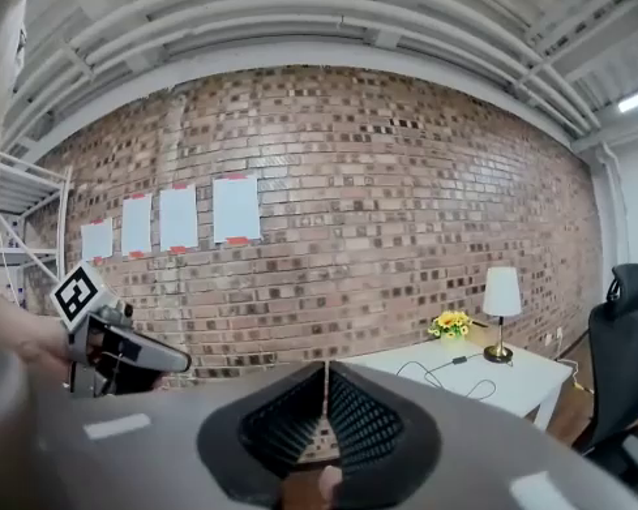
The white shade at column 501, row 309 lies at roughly 0.551 meters from the camera.
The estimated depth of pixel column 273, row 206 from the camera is 0.866 meters.
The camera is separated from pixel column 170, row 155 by 0.832 meters.
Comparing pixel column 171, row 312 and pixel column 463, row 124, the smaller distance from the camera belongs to pixel column 171, row 312.
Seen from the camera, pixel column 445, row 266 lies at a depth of 0.921 meters.
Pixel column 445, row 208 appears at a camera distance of 0.937 meters.
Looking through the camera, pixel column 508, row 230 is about 0.975 meters away.
